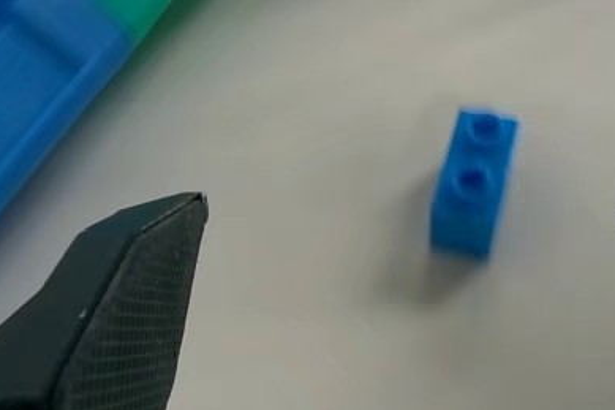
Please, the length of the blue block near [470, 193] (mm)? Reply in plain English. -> Measured end to end, the blue block near [470, 193] is approximately 37 mm.
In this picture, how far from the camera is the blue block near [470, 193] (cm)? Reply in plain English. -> The blue block near [470, 193] is at a depth of 15 cm.
